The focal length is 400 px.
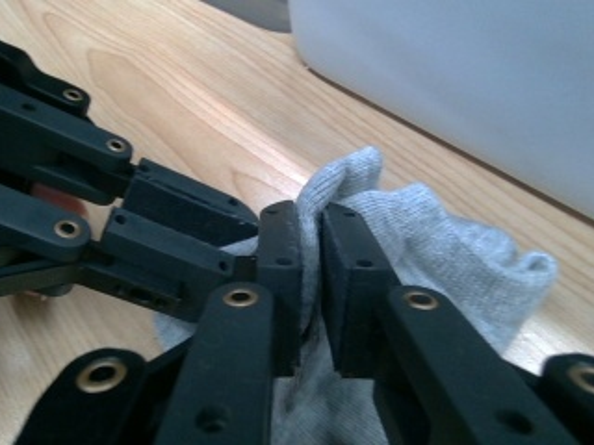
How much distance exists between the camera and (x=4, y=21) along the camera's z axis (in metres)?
0.239

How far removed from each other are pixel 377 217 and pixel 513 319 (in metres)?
0.046

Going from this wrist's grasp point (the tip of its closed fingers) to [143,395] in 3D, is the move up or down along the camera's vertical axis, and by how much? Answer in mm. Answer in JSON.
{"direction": "down", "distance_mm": 17}

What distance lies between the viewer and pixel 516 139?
14.1 centimetres

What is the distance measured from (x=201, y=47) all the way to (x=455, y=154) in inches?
5.58

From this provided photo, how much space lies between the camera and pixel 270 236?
0.279 ft

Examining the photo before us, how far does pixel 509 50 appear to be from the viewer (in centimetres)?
12.1

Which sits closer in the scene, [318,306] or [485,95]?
[318,306]

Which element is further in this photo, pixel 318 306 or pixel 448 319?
pixel 318 306

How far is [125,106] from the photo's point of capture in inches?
7.53

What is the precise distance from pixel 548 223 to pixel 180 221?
127 millimetres

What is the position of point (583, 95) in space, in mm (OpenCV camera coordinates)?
(79, -35, 116)

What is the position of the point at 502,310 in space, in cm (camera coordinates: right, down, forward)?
(5.4, 2.3, 11.0)

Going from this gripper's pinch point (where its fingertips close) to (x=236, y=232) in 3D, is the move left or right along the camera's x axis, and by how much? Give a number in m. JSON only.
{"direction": "left", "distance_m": 0.018}

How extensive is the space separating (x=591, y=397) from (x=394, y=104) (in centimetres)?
13.7

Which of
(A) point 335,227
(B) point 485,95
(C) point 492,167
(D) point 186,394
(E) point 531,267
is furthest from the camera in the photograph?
(C) point 492,167

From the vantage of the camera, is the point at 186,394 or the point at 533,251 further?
the point at 533,251

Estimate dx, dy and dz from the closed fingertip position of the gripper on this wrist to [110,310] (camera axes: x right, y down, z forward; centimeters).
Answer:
(-6.7, 2.4, 2.2)

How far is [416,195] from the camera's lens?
11.3 cm

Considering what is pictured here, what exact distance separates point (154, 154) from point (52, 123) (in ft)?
0.235

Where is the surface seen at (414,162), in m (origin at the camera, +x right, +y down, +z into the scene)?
(0.047, -0.024, 0.165)

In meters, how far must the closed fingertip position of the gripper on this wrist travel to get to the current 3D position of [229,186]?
0.061

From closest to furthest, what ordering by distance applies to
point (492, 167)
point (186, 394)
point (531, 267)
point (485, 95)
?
point (186, 394), point (531, 267), point (485, 95), point (492, 167)

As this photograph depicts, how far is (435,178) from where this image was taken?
16.0cm

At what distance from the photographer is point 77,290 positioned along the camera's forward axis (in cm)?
14.0

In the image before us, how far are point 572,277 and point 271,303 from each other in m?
0.117

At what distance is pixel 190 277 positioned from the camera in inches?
3.44
